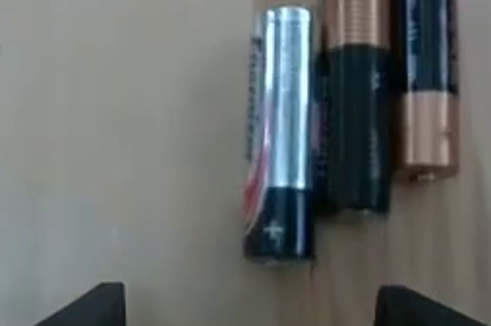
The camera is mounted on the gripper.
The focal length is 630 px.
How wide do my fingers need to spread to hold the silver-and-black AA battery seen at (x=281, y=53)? 1.2 centimeters
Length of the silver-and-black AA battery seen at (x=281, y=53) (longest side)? 4.7 centimeters
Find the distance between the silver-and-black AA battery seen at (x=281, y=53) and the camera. 11.7 centimeters
